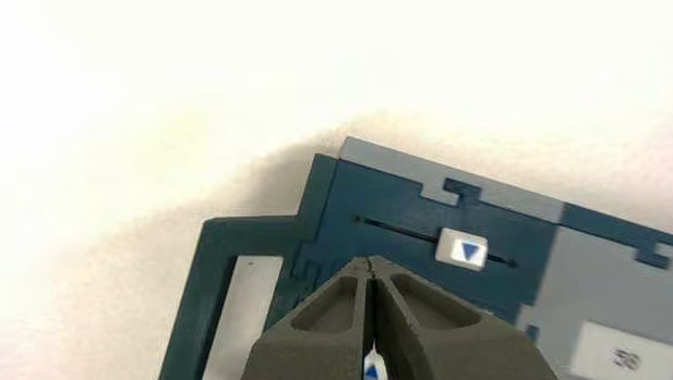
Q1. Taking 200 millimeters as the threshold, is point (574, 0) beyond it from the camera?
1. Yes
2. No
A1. 1

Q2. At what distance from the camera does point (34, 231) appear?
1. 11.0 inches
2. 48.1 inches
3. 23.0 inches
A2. 1

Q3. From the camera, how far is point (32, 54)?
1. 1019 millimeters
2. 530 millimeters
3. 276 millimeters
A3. 3

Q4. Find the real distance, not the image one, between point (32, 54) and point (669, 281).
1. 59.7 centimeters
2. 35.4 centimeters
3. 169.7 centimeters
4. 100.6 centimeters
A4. 2

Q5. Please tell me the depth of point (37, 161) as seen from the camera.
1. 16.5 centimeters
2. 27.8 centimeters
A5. 2

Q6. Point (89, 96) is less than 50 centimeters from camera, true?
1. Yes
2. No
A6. 1

